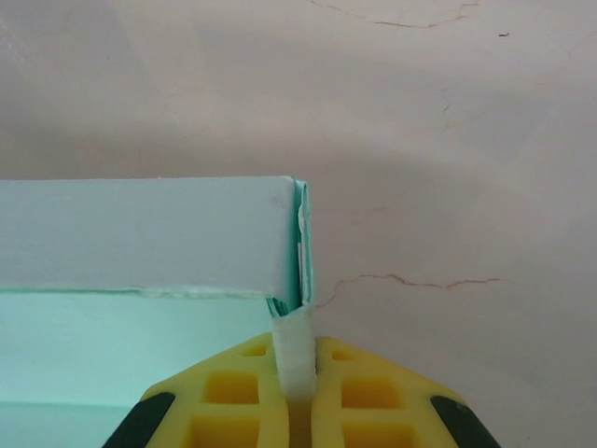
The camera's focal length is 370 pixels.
Q: Could you figure out which of the point at (347, 198) and the paper box @ (139, 253) is farther away?
A: point at (347, 198)
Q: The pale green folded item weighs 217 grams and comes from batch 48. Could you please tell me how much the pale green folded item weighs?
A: The pale green folded item weighs 217 grams.
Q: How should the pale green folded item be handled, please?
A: Gently, to avoid crushing it
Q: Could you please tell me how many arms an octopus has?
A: An octopus has eight arms.
Q: how far is the point at (282, 117) from the paper box @ (139, 253) in real life
(in mm) Leave out the unit.
A: 163
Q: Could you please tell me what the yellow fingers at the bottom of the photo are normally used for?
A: Grasping and holding things
Q: Checking: how far is the point at (420, 68) from my camera right now, in mm? Leave out the unit.
A: 221
Q: I'd like the distance from the camera to the point at (113, 376). (in mm) Leave out the unit.
A: 137
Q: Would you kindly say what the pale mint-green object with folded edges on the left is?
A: A paper box
